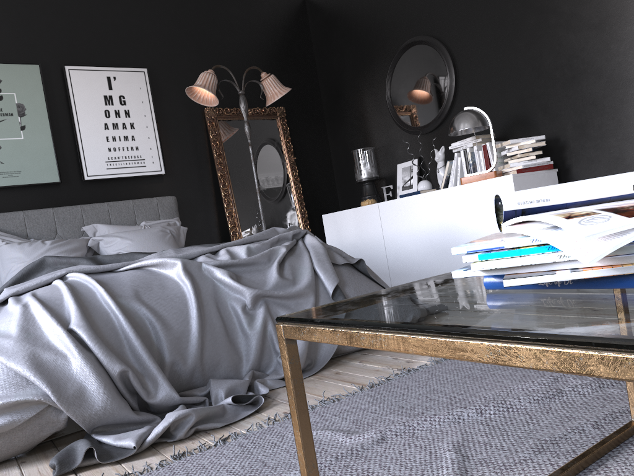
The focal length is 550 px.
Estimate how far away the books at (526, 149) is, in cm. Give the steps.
Edge pixels: (501, 153), (546, 143)
Physical size ≈ 35.8 cm
Size in pixels = √((546 - 501)² + (153 - 143)²) = 46 px
Distance = focal length · physical size / size in pixels = 550 · 35.8 / 46 = 428.0 cm
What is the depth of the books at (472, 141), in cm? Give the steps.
Edge pixels: (450, 145), (492, 136)
Physical size ≈ 36.6 cm
Size in pixels = √((492 - 450)² + (145 - 136)²) = 43 px
Distance = focal length · physical size / size in pixels = 550 · 36.6 / 43 = 468.1 cm
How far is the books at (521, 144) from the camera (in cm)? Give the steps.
Edge pixels: (503, 149), (544, 142)
Physical size ≈ 32.5 cm
Size in pixels = √((544 - 503)² + (149 - 142)²) = 42 px
Distance = focal length · physical size / size in pixels = 550 · 32.5 / 42 = 425.6 cm
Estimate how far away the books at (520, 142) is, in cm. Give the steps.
Edge pixels: (495, 146), (545, 137)
Physical size ≈ 39.2 cm
Size in pixels = √((545 - 495)² + (146 - 137)²) = 51 px
Distance = focal length · physical size / size in pixels = 550 · 39.2 / 51 = 422.7 cm
